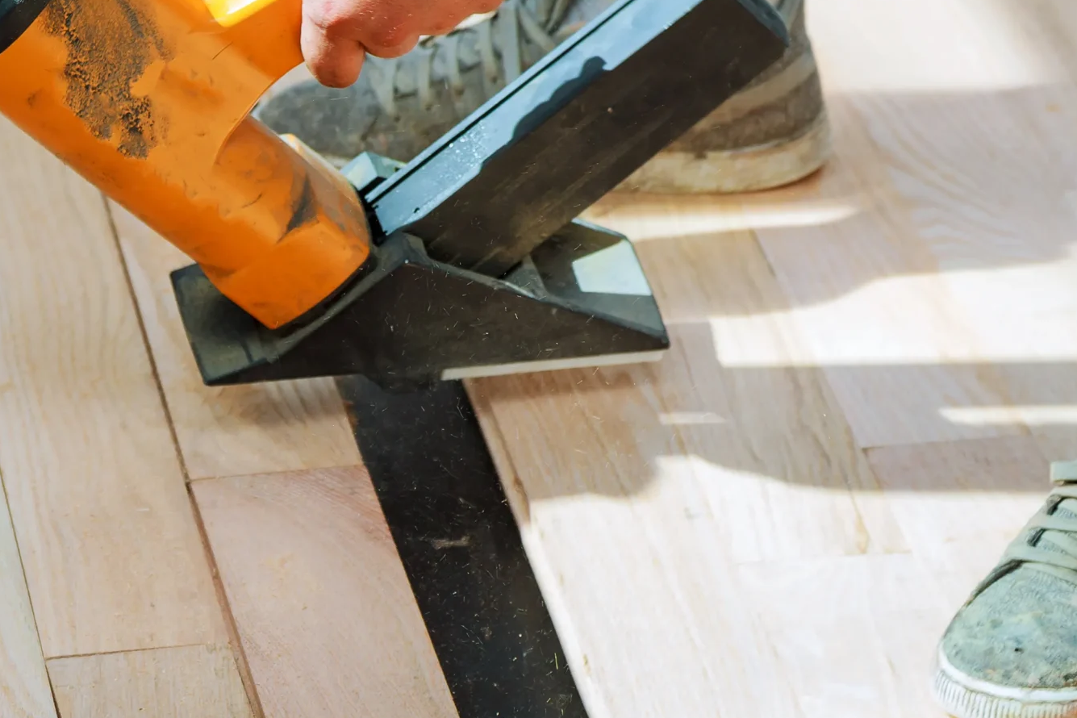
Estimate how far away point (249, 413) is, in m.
2.377
